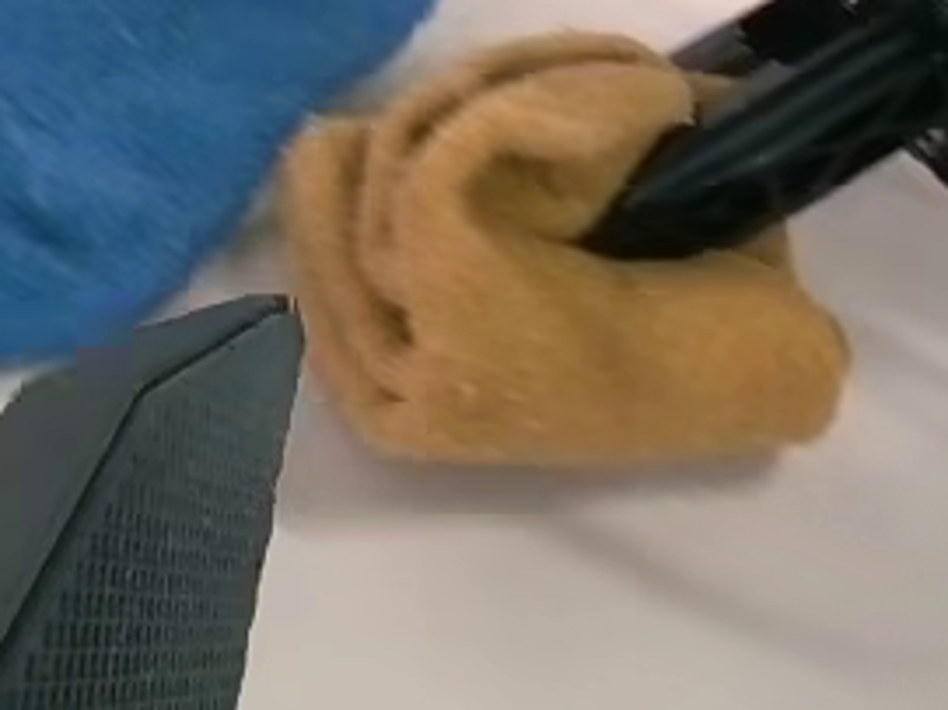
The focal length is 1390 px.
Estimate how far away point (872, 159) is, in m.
0.23
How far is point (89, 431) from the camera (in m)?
0.07
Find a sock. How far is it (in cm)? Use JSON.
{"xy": [477, 337], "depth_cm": 19.5}
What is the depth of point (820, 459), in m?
0.24
